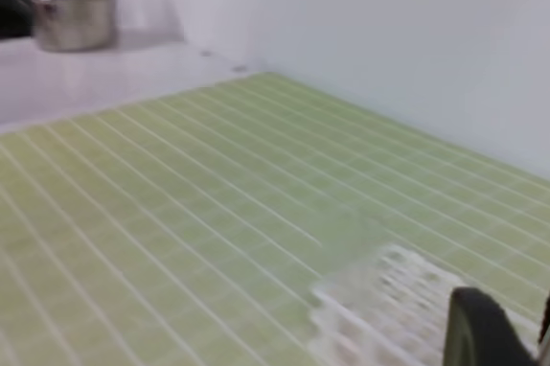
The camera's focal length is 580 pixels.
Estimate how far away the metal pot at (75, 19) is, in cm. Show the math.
Real span ≈ 18.3 cm
Edges: (33, 15), (115, 9)
Apparent span = √((115 - 33)² + (15 - 9)²) = 82 px
Depth = focal length × real span / apparent span = 580 × 18.3 / 82 = 129.4 cm
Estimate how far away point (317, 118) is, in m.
0.983
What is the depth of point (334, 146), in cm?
88.3
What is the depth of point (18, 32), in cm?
200.9
